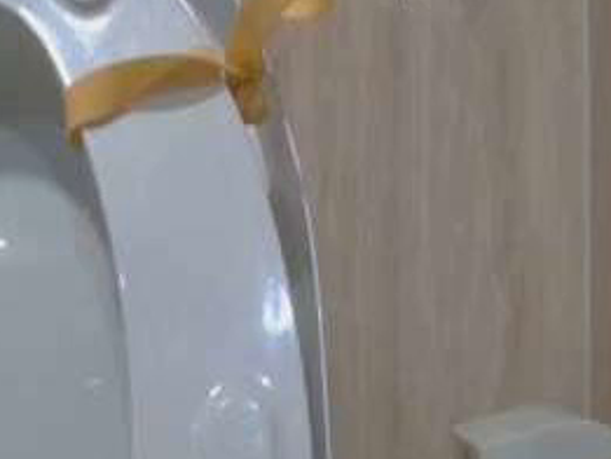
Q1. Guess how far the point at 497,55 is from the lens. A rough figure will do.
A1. Roughly 75 cm from the viewpoint.

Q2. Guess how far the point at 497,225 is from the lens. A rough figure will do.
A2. Roughly 72 cm from the viewpoint.

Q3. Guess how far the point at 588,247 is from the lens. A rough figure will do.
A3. Roughly 73 cm from the viewpoint.

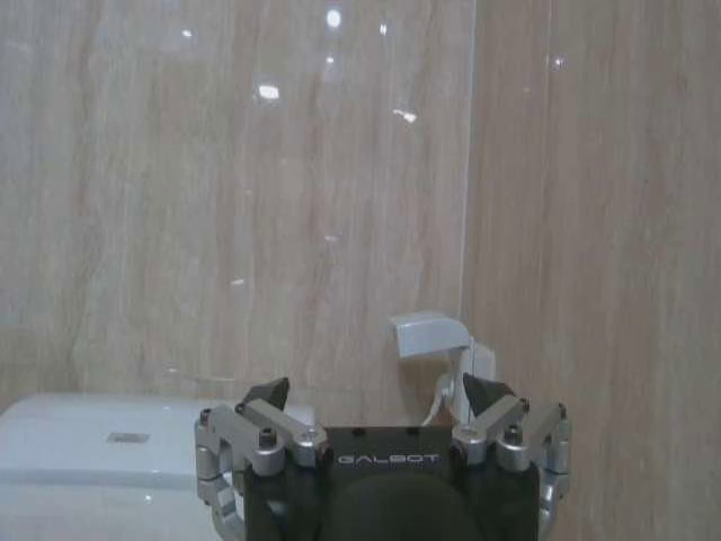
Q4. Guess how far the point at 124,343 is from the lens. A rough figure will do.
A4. Roughly 63 cm from the viewpoint.

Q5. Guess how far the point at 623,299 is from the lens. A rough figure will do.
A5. Roughly 33 cm from the viewpoint.

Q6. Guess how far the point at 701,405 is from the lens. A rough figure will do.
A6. Roughly 26 cm from the viewpoint.

